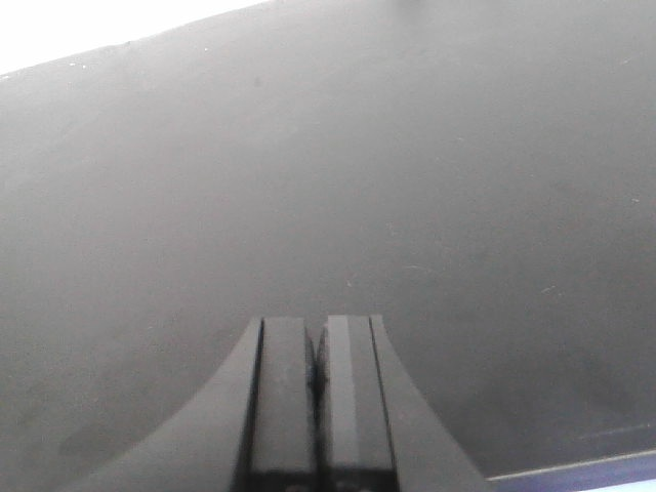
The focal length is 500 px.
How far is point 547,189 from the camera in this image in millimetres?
314

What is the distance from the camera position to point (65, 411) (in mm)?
266

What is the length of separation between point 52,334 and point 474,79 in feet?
1.262

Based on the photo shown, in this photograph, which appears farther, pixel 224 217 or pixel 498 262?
pixel 224 217

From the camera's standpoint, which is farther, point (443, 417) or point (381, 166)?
point (381, 166)

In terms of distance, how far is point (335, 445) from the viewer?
0.076 meters

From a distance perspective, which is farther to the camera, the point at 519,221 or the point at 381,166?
the point at 381,166

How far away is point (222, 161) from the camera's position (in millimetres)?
437

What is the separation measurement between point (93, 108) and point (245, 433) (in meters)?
0.621

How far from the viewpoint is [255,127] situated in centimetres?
47.2

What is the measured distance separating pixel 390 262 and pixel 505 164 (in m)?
0.115

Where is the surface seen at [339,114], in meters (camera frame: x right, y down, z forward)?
(0.021, -0.099, 0.456)

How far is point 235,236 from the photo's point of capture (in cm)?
35.0

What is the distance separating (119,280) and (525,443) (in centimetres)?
26.1

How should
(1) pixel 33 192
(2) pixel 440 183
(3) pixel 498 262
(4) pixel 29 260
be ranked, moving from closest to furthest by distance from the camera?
(3) pixel 498 262 → (2) pixel 440 183 → (4) pixel 29 260 → (1) pixel 33 192

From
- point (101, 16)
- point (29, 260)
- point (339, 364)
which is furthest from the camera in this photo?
point (101, 16)

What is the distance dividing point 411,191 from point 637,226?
0.130 metres

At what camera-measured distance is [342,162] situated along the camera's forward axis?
391mm

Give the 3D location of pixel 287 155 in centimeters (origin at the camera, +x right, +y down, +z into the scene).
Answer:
(-2.4, -5.7, 41.9)

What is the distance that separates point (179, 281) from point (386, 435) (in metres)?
0.267

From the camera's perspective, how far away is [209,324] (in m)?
0.291

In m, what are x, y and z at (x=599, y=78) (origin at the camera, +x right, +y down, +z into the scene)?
(0.224, -0.115, 0.404)

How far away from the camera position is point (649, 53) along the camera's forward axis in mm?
416
